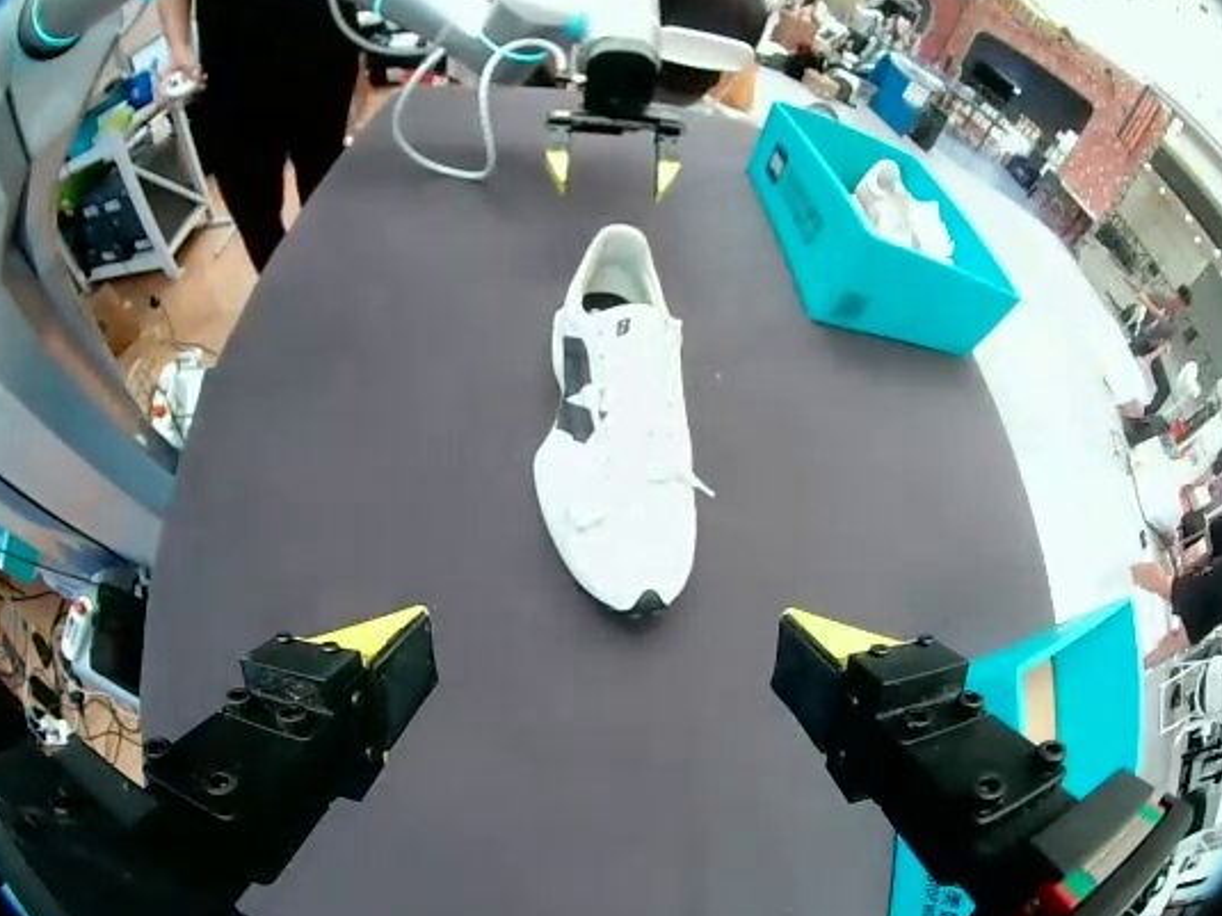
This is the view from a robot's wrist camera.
If the shoebox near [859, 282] tows the sneaker behind it, which way is the pair heading in the image, left or right?
Answer:
right
After a quarter turn to the right, which edge would the shoebox be closer to, the top or bottom?
Answer:
bottom
If a gradient fades the image to black at its bottom edge, which of the sneaker or the shoebox would be dimmed more?
Answer:
the sneaker
Suppose both were swapped for identical balls at the same spots. Which ball would appear tinier, the sneaker or the shoebox?
Answer:
the shoebox
Ranking the objects by how close they appear to the image's bottom edge, closest first, does the sneaker rank above the shoebox?
Answer:
yes
